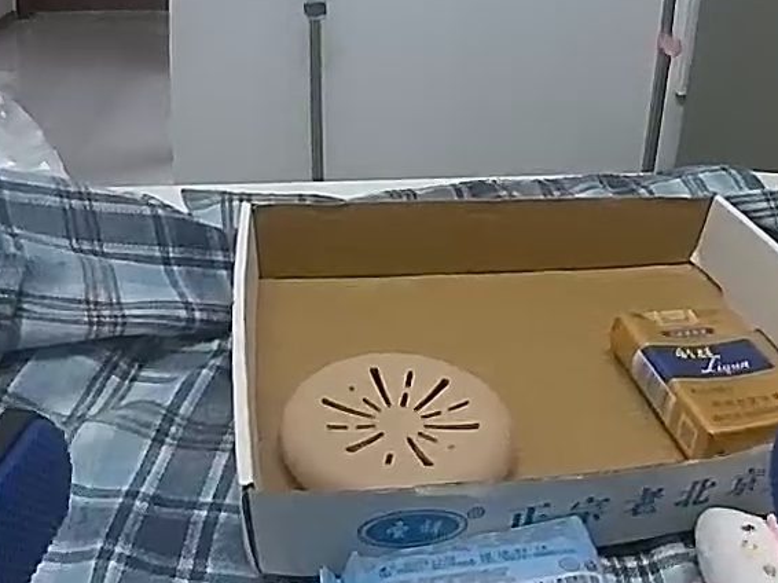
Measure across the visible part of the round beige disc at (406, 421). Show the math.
Actual span ≈ 7.8 cm
Edge pixels: (283, 421), (512, 421)
Span in the image = 512 - 283 = 229 px
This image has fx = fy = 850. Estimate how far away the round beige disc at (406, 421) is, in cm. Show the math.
Distance from the camera = focal length · actual span / span in the image = 850 · 7.8 / 229 = 29.0 cm
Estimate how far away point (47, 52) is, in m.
3.38
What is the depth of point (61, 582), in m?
0.22
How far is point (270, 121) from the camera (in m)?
1.49
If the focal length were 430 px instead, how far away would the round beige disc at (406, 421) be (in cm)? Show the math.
Distance from the camera = focal length · actual span / span in the image = 430 · 7.8 / 229 = 14.6 cm
